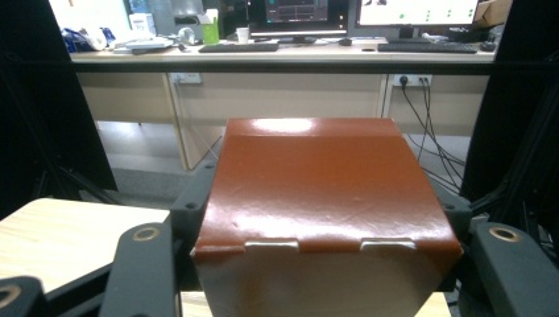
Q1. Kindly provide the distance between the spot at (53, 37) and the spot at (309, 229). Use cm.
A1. approx. 145.6 cm

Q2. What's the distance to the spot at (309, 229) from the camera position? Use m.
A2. approx. 0.064 m

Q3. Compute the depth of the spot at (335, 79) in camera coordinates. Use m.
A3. approx. 1.445 m

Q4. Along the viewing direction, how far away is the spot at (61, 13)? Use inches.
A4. approx. 66.9 in

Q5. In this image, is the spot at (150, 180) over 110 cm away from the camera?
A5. yes

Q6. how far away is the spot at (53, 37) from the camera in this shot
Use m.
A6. approx. 1.110 m

